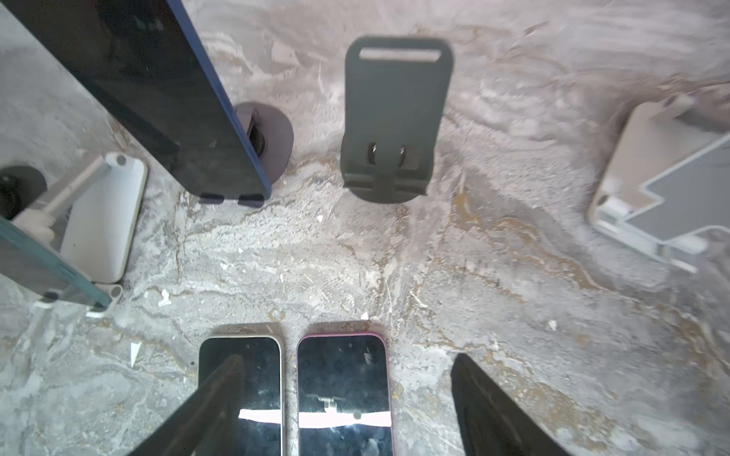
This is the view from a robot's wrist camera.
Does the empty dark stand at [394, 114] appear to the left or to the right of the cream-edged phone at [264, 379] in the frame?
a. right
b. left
a
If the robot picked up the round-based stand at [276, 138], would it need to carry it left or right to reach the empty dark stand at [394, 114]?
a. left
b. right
b
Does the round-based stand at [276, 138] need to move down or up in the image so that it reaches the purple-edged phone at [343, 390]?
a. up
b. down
b
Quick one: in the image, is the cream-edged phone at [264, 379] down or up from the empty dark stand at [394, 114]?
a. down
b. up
a
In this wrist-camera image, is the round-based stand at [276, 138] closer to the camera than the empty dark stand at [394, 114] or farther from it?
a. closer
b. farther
b
